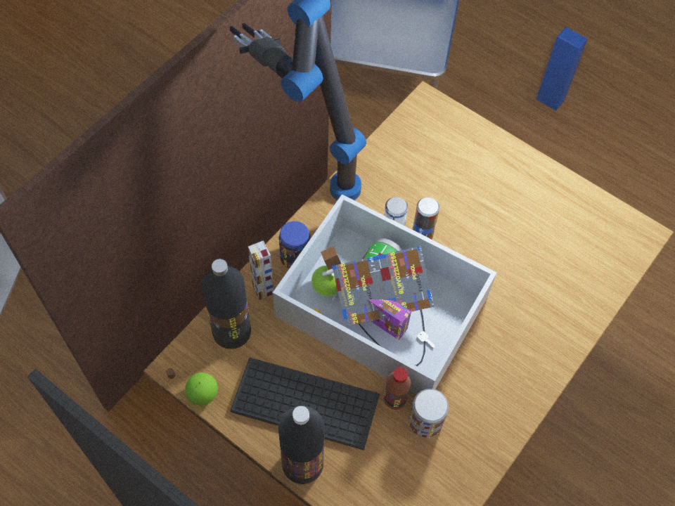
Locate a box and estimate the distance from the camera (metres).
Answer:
(261, 270), 1.980 metres

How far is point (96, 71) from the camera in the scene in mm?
3467

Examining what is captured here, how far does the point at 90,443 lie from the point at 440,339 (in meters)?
0.80

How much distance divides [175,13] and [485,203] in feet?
6.27

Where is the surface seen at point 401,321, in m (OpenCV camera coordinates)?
(0.140, 0.150, 1.967)

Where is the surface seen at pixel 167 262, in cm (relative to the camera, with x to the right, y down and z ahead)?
(-47.9, 2.7, 254.6)

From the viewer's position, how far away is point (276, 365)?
6.566ft

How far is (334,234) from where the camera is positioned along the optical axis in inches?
85.45

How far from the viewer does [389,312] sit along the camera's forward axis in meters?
1.98

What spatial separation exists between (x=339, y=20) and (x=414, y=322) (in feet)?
4.36

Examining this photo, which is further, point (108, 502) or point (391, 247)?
point (108, 502)

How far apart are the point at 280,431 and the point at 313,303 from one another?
1.502ft

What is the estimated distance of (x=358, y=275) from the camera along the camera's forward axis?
1993mm

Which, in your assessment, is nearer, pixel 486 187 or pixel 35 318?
pixel 486 187

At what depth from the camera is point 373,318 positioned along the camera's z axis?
78.37 inches

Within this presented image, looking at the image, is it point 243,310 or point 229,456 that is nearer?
point 243,310

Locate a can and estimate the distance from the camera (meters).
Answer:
[426,216], 2.068 meters

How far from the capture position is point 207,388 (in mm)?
1922

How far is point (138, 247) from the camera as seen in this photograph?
235.4 centimetres
